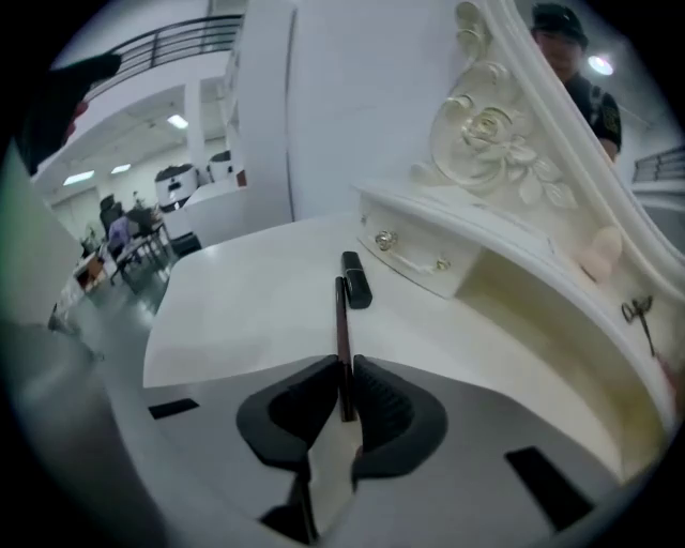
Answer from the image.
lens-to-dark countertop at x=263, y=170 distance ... No dark countertop in this image
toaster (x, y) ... Toaster not found
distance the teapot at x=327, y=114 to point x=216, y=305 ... Teapot not visible
estimated depth of point x=385, y=300 ... 16.6cm
